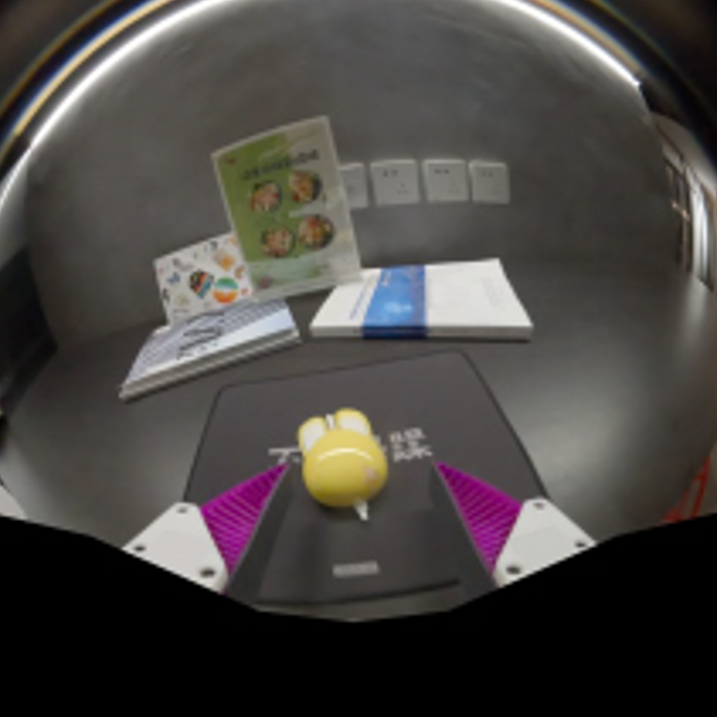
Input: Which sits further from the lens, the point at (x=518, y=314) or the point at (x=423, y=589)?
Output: point at (x=518, y=314)
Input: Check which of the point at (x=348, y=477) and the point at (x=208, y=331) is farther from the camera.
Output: point at (x=208, y=331)
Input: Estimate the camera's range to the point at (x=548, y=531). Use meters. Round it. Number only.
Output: 0.07
